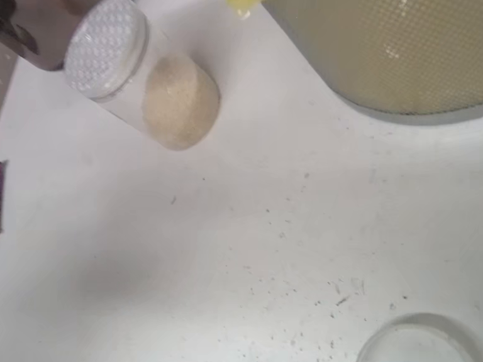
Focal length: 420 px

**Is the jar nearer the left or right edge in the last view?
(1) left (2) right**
(1)

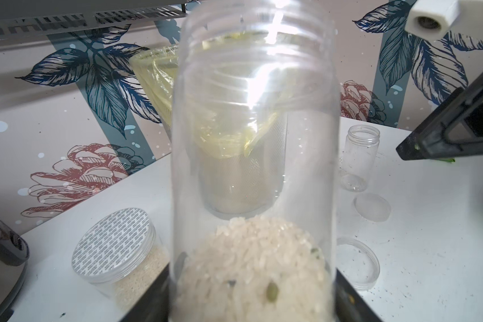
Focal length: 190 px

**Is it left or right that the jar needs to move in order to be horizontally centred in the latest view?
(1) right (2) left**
(2)

